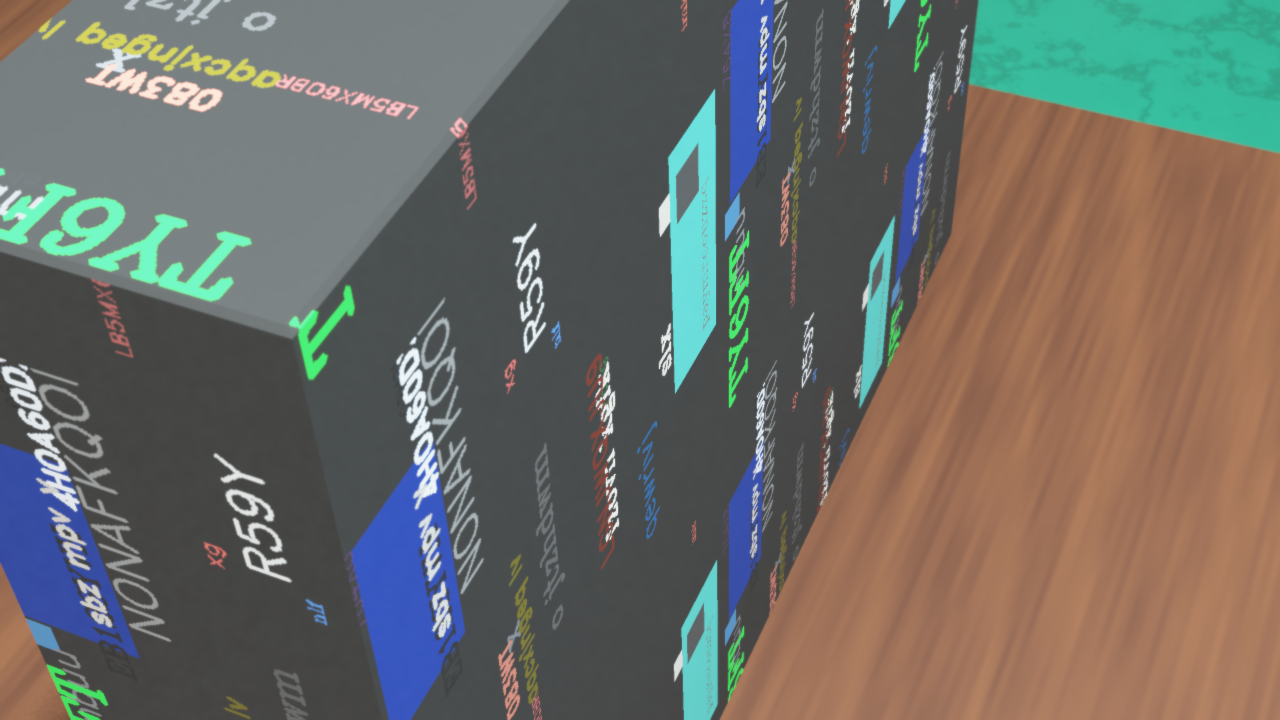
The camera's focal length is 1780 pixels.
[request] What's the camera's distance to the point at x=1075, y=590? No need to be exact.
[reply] The camera sees the point at x=1075, y=590 at a depth of 41 cm.
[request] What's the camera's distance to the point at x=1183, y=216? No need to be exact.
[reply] The camera sees the point at x=1183, y=216 at a depth of 50 cm.
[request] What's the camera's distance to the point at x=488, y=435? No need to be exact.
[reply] The camera sees the point at x=488, y=435 at a depth of 22 cm.
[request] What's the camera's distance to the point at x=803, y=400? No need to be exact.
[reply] The camera sees the point at x=803, y=400 at a depth of 38 cm.
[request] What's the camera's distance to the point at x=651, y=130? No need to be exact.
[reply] The camera sees the point at x=651, y=130 at a depth of 25 cm.
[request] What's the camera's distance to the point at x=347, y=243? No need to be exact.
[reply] The camera sees the point at x=347, y=243 at a depth of 18 cm.
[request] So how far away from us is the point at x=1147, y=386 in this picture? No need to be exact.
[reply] From the viewpoint of this photo, the point at x=1147, y=386 is 45 cm away.
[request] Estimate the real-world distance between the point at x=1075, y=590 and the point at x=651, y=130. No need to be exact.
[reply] Measured point to point, the point at x=1075, y=590 and the point at x=651, y=130 are 21 cm apart.
